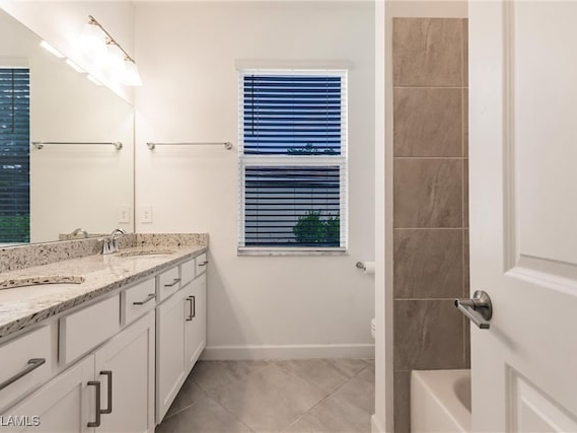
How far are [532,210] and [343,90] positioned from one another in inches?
83.0

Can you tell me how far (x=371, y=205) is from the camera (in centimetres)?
231

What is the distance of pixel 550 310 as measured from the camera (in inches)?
17.7

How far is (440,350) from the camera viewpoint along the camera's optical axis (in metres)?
1.26

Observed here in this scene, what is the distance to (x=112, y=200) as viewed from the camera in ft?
6.85

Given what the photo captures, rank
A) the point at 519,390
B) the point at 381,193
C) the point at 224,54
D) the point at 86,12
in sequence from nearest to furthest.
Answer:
the point at 519,390, the point at 381,193, the point at 86,12, the point at 224,54

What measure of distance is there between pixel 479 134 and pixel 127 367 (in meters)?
1.37

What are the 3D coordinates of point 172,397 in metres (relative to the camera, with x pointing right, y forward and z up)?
(-0.60, 1.56, -0.95)

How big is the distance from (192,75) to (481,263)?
2371mm

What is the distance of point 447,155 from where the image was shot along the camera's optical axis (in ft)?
4.12

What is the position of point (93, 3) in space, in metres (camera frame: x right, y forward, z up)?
(-1.22, 1.87, 1.33)

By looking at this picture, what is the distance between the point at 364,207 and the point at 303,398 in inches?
54.2

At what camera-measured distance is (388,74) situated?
126cm

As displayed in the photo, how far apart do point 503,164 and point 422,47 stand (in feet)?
3.10

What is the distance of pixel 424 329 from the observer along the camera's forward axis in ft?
4.13

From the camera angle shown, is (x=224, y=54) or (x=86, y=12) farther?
(x=224, y=54)

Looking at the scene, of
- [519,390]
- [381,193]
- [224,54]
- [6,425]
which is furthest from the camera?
[224,54]

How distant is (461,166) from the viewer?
126 cm

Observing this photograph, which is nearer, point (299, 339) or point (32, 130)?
point (32, 130)

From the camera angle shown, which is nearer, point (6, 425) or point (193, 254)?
point (6, 425)

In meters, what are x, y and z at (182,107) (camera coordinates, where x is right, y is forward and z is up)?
(-0.83, 2.32, 0.85)

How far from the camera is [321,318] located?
7.53 feet

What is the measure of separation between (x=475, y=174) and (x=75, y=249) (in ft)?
6.34
